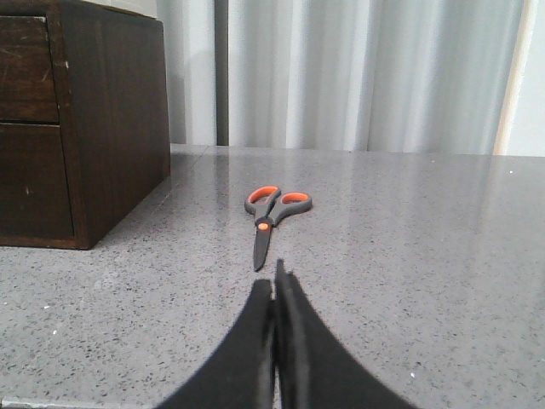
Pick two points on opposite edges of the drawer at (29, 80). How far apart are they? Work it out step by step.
True span ≈ 7.8 cm
Edges: (29, 17), (29, 120)
Span in pixels = 120 − 17 = 103 px
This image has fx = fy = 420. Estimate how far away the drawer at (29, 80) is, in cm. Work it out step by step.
Distance from the camera = focal length × true span / span in pixels = 420 × 7.8 / 103 = 31.8 cm
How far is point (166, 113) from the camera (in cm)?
57.8
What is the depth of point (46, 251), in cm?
37.6
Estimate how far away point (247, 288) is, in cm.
33.1
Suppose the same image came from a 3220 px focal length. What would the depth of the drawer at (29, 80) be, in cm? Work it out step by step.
Distance from the camera = focal length × true span / span in pixels = 3220 × 7.8 / 103 = 243.8 cm
